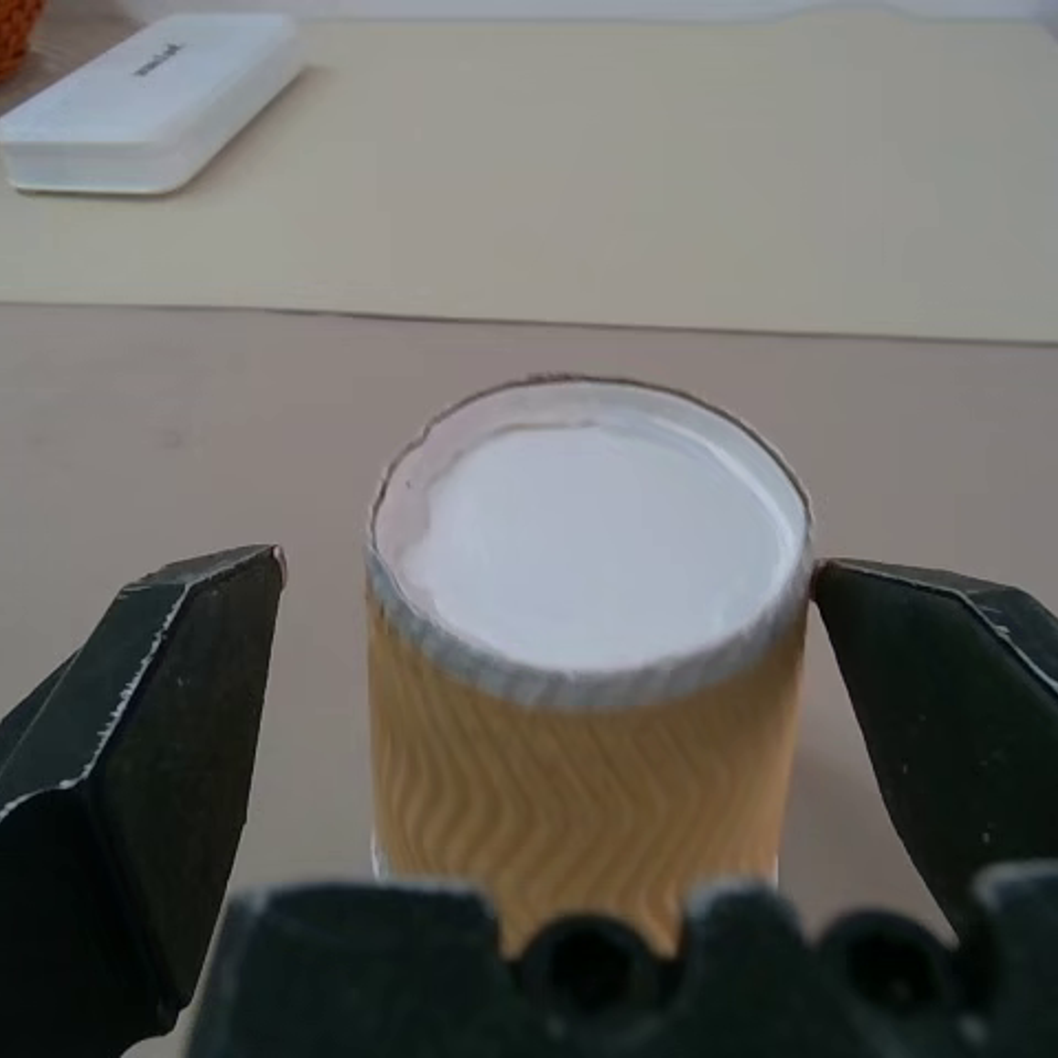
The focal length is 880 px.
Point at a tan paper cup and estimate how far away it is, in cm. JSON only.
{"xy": [589, 545], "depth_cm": 9.5}
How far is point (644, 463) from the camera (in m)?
0.105
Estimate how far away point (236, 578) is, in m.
0.090
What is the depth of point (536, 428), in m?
0.110
